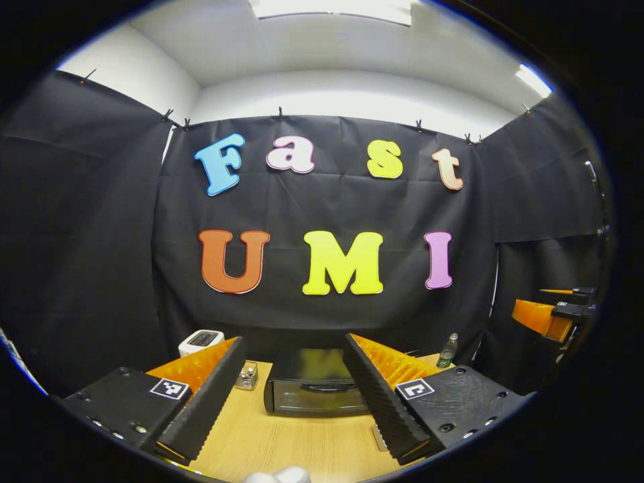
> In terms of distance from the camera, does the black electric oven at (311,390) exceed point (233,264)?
No
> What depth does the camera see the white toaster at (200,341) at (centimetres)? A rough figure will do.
Approx. 54 cm
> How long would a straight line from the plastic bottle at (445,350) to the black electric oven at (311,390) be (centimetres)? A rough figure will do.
Approx. 47 cm
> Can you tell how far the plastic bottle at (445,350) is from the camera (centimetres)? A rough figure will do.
Approx. 53 cm
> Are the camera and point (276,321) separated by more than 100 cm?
No
